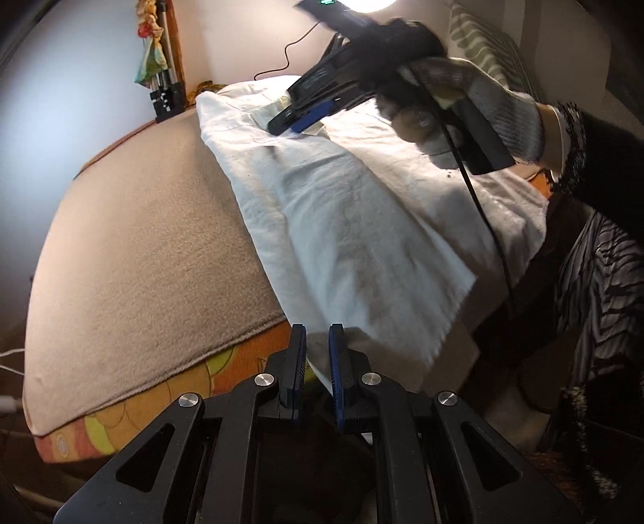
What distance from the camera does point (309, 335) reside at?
12.8cm

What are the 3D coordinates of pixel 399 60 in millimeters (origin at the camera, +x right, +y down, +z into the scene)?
(57, -142, 119)

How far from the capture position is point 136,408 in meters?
0.112

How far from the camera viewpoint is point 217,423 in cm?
6.2

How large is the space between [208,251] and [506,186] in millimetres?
314

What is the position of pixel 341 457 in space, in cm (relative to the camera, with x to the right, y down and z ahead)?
(1.4, 10.1, 10.3)

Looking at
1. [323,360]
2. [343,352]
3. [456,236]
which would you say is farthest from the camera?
[456,236]

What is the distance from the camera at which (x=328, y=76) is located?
139 millimetres

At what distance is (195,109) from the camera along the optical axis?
1.333ft

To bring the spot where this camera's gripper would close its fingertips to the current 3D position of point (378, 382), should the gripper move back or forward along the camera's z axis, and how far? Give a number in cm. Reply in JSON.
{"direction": "back", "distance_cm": 5.5}

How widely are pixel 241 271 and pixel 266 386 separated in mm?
108

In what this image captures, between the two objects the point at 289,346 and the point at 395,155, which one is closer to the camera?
the point at 289,346

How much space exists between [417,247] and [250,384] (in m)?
0.120

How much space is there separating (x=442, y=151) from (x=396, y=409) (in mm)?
184

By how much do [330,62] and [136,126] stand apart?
0.574 meters

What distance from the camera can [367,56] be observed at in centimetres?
12.2

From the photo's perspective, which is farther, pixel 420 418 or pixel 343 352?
pixel 343 352

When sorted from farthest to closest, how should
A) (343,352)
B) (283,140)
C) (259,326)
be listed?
(283,140) → (259,326) → (343,352)

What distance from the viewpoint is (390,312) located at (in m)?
0.127

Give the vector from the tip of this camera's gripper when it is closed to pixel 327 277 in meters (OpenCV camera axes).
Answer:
(0.006, -0.029, 0.009)

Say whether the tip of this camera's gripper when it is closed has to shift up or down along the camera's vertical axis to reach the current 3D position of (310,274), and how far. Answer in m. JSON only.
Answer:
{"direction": "up", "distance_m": 0.031}

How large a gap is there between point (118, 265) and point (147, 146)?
0.280m

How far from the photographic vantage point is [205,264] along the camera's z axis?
173 millimetres

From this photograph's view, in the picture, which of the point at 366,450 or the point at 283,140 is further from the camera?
the point at 283,140

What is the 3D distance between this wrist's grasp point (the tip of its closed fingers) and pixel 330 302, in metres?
0.018

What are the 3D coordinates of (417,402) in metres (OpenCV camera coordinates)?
(0.034, 0.045, 0.069)

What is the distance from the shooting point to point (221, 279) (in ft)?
0.542
